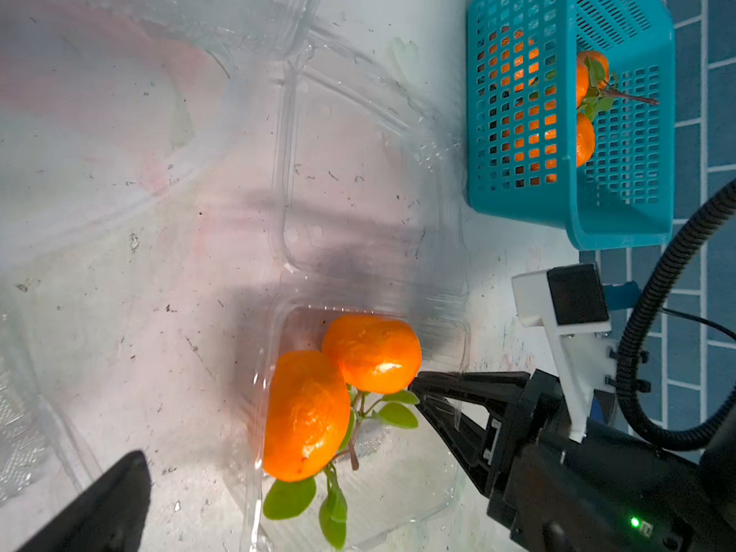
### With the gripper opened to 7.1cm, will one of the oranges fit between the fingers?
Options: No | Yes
Yes

